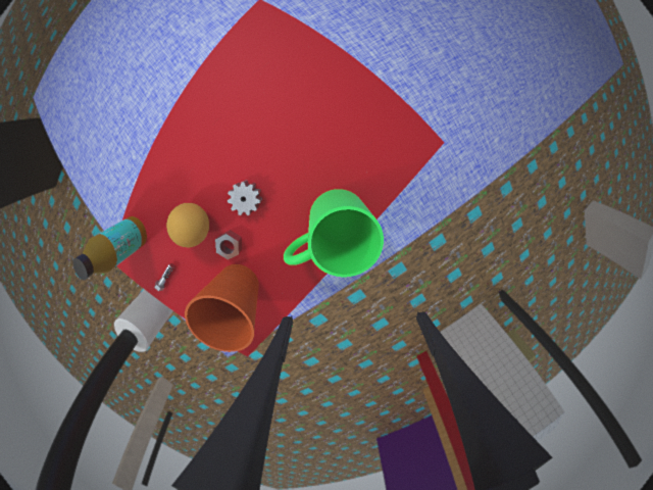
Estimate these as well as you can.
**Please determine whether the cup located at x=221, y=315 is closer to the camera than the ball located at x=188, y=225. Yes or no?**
No.

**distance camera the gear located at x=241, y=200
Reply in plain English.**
Roughly 286 millimetres from the viewpoint.

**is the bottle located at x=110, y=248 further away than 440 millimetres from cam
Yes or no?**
No.

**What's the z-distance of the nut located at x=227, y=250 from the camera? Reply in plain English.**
Its depth is about 319 millimetres.

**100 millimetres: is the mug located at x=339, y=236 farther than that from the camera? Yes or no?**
Yes.

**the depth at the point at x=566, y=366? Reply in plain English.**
It's roughly 764 millimetres from the lens.

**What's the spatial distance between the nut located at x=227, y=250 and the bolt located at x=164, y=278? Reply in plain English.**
125 millimetres or so.

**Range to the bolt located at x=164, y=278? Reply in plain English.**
Roughly 327 millimetres.

